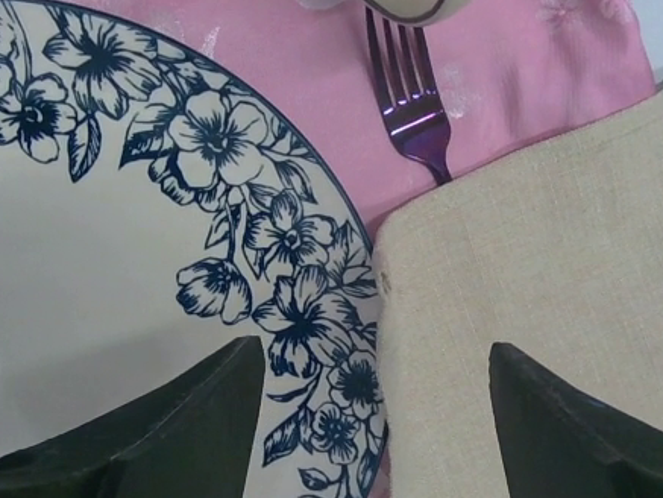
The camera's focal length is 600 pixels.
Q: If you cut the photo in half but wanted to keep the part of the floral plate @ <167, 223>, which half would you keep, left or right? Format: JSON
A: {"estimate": "left"}
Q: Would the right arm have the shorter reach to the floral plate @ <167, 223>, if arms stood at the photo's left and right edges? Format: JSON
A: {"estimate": "no"}
